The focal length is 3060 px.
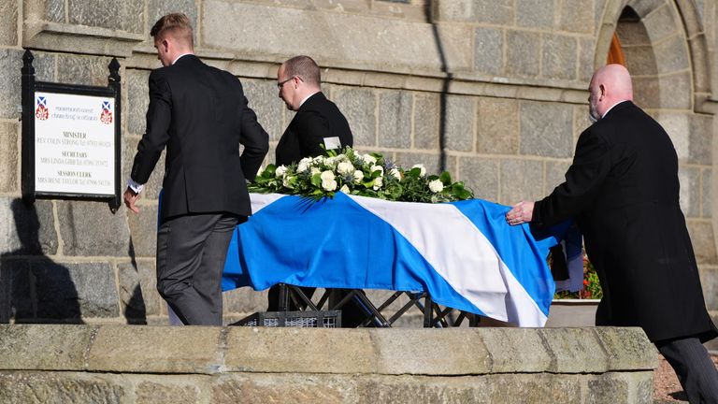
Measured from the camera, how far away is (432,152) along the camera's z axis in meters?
23.9

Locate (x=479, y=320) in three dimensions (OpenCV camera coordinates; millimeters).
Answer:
(735, 723, 18687)

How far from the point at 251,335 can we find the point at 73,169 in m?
8.14

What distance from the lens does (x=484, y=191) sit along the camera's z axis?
80.0 ft

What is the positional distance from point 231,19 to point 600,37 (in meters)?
5.53

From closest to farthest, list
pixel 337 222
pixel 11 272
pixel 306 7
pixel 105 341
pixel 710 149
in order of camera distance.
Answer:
1. pixel 105 341
2. pixel 337 222
3. pixel 11 272
4. pixel 306 7
5. pixel 710 149

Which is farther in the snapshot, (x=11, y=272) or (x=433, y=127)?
(x=433, y=127)

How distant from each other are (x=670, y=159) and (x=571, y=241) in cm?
146

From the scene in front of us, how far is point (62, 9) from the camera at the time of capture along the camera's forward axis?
18.6 metres

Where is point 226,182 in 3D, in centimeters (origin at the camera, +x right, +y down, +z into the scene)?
(-60, -9, 1381)

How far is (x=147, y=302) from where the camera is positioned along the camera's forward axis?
67.7 ft

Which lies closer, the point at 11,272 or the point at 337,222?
the point at 337,222

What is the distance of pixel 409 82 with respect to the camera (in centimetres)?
2361

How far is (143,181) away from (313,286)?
4.62ft

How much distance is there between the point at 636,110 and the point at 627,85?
0.47 ft

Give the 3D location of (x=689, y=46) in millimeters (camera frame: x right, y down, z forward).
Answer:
(3092, -1456, 28594)

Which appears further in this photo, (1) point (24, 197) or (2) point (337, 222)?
(1) point (24, 197)

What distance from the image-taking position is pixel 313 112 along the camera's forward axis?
16453 mm

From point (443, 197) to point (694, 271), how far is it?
2162 mm

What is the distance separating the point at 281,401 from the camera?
10.6 meters

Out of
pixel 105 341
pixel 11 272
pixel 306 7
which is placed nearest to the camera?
pixel 105 341

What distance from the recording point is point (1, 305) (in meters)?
17.7

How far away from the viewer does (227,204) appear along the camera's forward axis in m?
13.8
